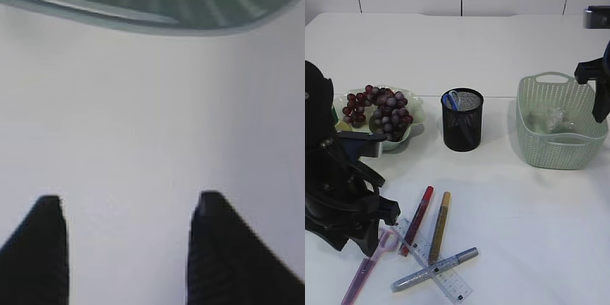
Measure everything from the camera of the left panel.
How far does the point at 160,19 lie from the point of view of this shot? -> Close to 18.7 cm.
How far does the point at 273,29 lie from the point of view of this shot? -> Close to 27.1 cm.
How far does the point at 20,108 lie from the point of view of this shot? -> Close to 28.3 cm.
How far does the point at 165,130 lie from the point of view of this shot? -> Close to 28.5 cm.
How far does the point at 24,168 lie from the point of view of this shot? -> Close to 29.1 cm.
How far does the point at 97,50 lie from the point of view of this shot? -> Close to 27.4 cm.
